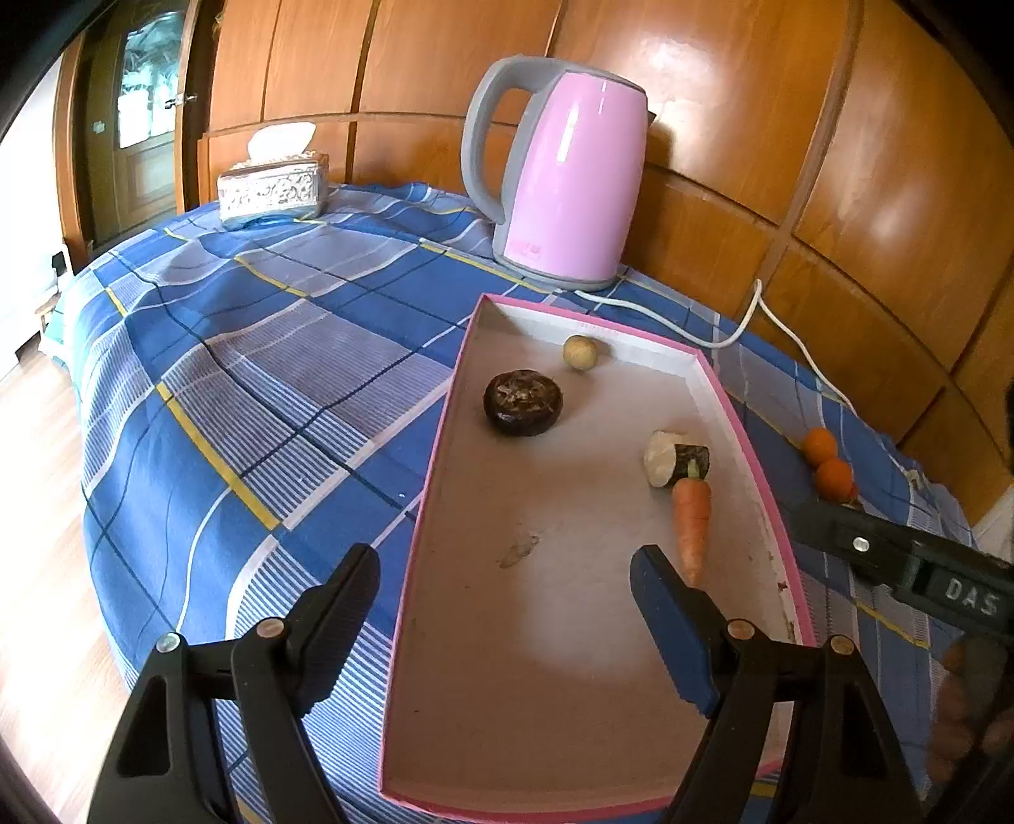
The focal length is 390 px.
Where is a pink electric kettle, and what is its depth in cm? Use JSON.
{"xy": [564, 172], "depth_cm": 30.0}
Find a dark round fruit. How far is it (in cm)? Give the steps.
Position in the image: (523, 403)
Opposite edges: (483, 403), (563, 403)
Size in pixels = 563 - 483 = 80 px
Real size ~ 4.5 cm
Depth = focal length * real size / size in pixels = 390 * 4.5 / 80 = 21.9 cm
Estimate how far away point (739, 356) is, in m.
0.392
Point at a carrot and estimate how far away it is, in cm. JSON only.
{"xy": [693, 530], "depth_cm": 17.6}
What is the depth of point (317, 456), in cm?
18.5
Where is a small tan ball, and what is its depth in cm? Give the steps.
Position in the image: (580, 352)
Opposite edges: (562, 345), (598, 360)
Size in pixels = sqrt((598 - 562)**2 + (360 - 345)**2) = 39 px
Real size ~ 2.8 cm
Depth = focal length * real size / size in pixels = 390 * 2.8 / 39 = 28.0 cm
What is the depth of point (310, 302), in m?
0.296
